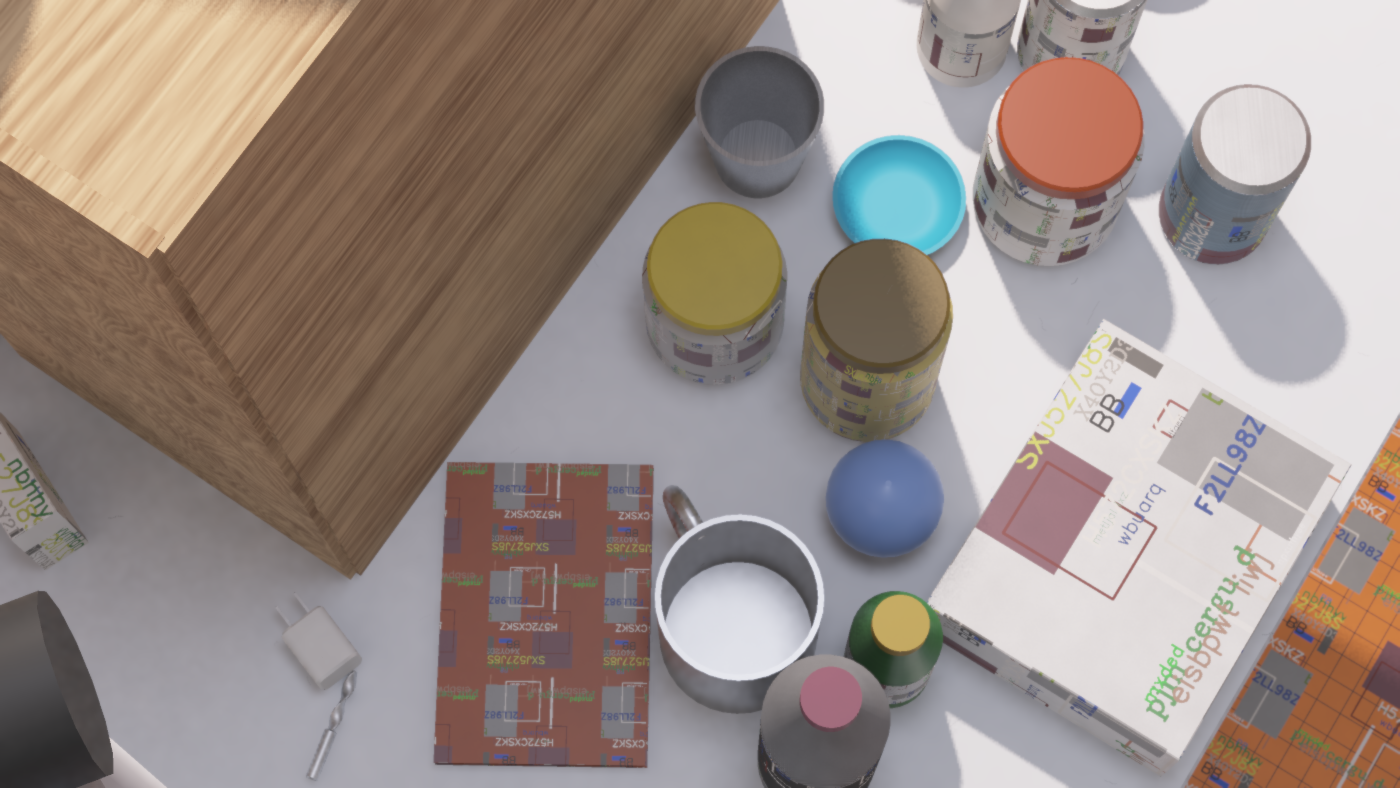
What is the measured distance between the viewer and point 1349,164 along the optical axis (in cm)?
153.3

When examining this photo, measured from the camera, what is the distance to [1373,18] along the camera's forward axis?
1.561 metres

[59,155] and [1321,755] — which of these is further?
[1321,755]

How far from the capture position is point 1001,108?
55.81 inches

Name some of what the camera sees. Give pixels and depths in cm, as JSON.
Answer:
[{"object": "jar", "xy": [875, 339], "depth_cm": 135.4}, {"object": "mug", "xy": [734, 605], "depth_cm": 145.4}]

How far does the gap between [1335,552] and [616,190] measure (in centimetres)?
107.7

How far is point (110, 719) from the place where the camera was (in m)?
1.441

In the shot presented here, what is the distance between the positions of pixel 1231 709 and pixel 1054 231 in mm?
943

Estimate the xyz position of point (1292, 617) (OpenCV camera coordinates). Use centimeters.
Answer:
(53.4, 20.1, 229.9)

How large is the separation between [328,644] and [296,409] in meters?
0.272

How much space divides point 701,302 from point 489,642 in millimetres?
229

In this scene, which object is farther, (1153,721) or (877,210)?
(877,210)

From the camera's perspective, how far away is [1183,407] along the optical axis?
142.6 cm

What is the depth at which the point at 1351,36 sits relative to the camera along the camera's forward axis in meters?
1.557

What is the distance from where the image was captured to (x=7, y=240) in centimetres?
112.4

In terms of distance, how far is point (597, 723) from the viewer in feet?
4.690

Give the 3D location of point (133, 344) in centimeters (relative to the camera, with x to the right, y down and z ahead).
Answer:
(-25.9, -2.3, 116.6)

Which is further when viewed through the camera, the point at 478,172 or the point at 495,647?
the point at 495,647
